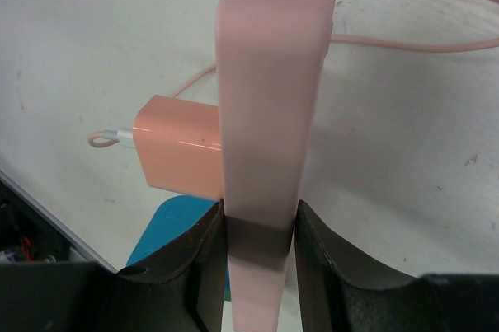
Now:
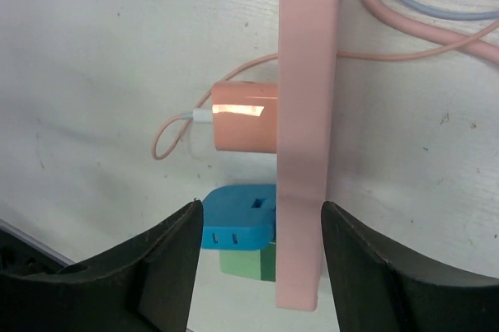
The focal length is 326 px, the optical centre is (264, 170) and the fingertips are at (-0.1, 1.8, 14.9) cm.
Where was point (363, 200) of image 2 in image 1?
[358, 224]
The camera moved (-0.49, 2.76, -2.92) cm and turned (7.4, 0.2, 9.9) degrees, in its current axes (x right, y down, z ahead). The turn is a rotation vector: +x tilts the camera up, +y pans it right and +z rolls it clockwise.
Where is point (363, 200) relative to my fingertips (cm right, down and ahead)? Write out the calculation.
Same point in image 1: (358, 224)
Lens distortion: small
With the camera's turn undone = (358, 224) rotated by (-7.4, -0.2, -9.9) degrees = (371, 251)
Disparity in y = 251 - 200 = 51 px
Pixels from centre = 251 - 170 = 81 px
Depth = (focal length * move down - pixels from centre * move ahead) / disparity = (326 * 2.76 - 81 * (-2.92)) / 51 = (899.76 - (-236.52)) / 51 = 1136.28 / 51 = 22.3 cm
Right of the camera = (x - centre x) * depth / focal length = (363 - 264) * 22.3 / 326 = 6.8 cm
Down from the camera = (y - centre y) * depth / focal length = (200 - 170) * 22.3 / 326 = 2.1 cm
Offset = (right, down, depth) - fingertips = (6.8, 2.1, 22.3) - (-0.1, 1.8, 14.9) = (6.9, 0.3, 7.4) cm
Would the fingertips close on that exact spot? no
